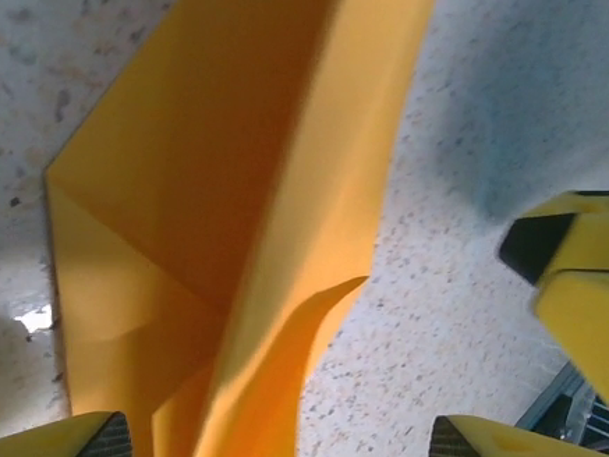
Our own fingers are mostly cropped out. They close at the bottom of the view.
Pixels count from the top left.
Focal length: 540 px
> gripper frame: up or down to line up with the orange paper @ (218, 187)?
up
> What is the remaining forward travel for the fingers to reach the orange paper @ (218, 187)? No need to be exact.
3 centimetres
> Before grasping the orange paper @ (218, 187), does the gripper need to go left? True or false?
true
